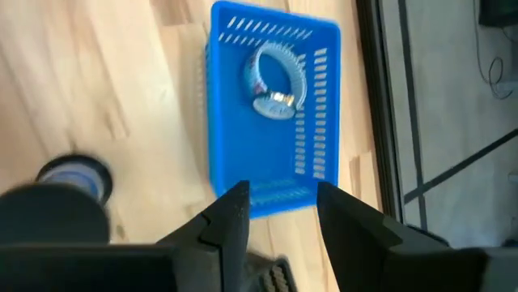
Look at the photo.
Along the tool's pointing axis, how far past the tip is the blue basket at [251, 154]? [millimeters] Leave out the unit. 139
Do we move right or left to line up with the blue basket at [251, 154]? left
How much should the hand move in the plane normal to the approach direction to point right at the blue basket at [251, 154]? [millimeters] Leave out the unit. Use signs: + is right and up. -19, -39
